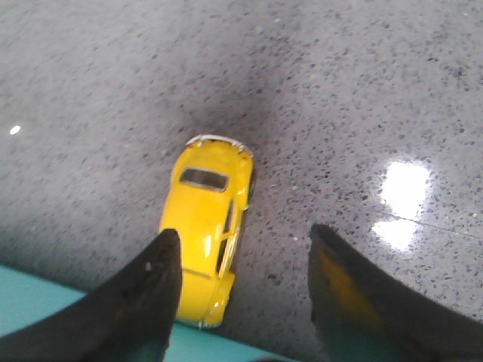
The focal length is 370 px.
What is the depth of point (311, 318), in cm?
21.5
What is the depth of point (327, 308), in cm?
9.7
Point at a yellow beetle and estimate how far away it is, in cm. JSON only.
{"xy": [213, 171], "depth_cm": 20.0}
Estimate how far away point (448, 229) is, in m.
0.20
